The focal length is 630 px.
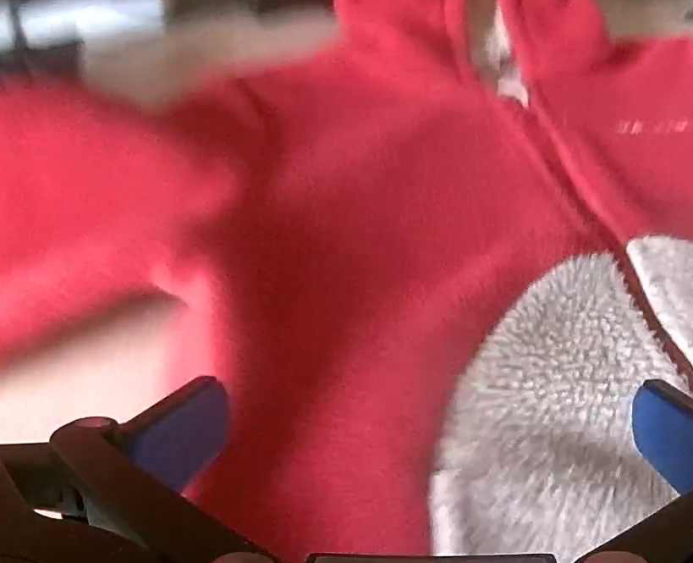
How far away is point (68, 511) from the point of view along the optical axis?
89 millimetres

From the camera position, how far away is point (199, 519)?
7.4 centimetres

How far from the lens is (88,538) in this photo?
0.214 feet

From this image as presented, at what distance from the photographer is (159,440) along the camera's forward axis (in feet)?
0.347
